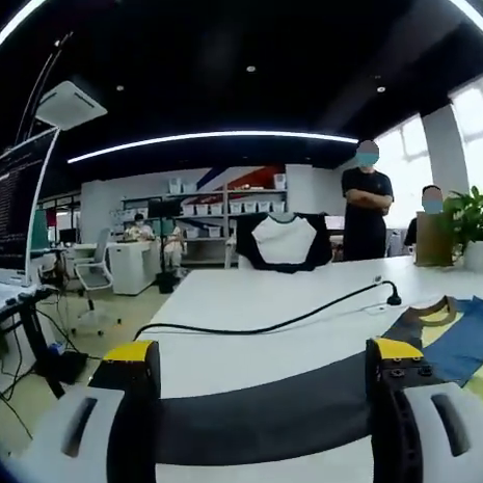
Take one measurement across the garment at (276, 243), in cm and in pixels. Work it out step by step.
Real size ≈ 45.8 cm
Endpoints: (237, 243), (329, 243)
Apparent size = 329 − 237 = 92 px
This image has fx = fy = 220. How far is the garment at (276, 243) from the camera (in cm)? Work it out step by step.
Distance = focal length × real size ÷ apparent size = 220 × 45.8 ÷ 92 = 109.5 cm
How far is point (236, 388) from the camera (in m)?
0.21
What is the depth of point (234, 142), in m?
4.37
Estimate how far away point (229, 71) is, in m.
1.89
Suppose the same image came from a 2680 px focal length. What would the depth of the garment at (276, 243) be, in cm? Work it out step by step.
Distance = focal length × real size ÷ apparent size = 2680 × 45.8 ÷ 92 = 1334.2 cm
